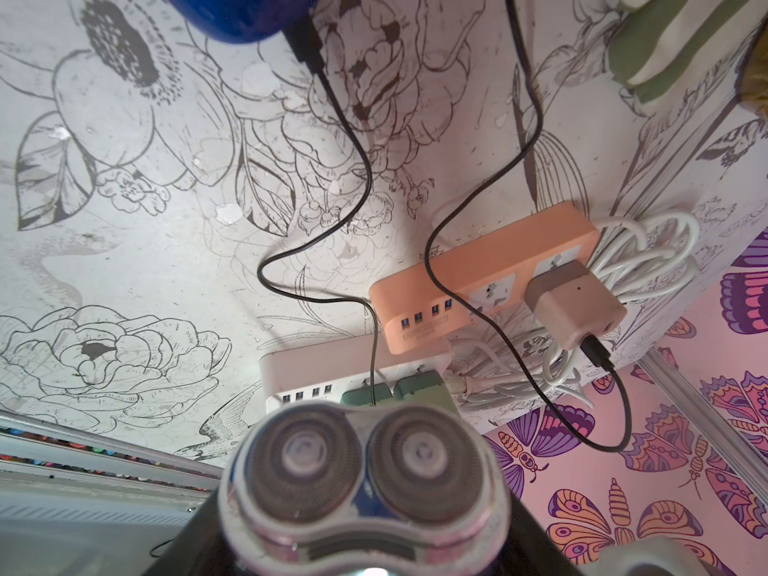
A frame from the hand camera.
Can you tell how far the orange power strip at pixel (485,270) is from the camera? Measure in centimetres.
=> 21.9
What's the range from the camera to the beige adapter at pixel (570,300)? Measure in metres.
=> 0.221
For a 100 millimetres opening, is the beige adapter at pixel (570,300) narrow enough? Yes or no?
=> yes
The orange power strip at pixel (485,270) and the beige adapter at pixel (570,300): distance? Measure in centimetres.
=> 6.1
